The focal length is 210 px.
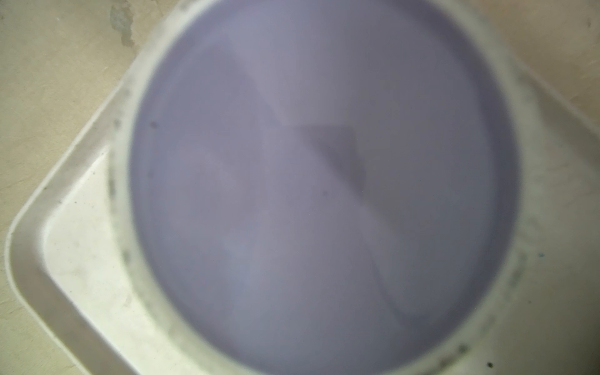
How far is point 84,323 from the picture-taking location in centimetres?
13.0

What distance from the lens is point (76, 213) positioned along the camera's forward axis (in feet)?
0.430

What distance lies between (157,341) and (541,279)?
22.1 centimetres

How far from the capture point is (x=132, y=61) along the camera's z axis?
131 mm

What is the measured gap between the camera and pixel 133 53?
0.131m

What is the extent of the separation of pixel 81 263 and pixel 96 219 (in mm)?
28

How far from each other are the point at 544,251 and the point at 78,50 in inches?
11.61

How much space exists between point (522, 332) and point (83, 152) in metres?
0.265

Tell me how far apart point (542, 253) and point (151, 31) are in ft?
0.834

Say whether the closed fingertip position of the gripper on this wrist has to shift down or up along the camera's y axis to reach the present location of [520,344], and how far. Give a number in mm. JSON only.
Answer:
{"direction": "down", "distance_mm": 31}

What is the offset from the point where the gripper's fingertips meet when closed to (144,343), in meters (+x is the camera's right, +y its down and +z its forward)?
(-0.092, 0.041, 0.035)

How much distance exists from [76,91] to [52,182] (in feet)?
0.183

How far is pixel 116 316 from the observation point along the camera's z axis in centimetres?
13.0

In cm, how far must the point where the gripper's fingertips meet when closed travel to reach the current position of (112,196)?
12.5

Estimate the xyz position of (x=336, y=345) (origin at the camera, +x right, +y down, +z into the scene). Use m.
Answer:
(0.022, 0.083, 0.116)

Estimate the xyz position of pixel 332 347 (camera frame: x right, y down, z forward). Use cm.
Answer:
(2.0, 8.4, 11.5)

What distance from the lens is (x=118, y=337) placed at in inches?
5.12

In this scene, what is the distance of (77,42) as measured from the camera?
133mm

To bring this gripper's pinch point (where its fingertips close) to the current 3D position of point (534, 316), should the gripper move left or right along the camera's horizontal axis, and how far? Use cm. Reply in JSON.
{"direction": "right", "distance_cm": 13.0}

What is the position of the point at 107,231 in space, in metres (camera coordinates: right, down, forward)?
(-0.116, 0.027, 0.130)

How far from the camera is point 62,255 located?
5.19 inches

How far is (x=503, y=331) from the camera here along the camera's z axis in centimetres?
11.5
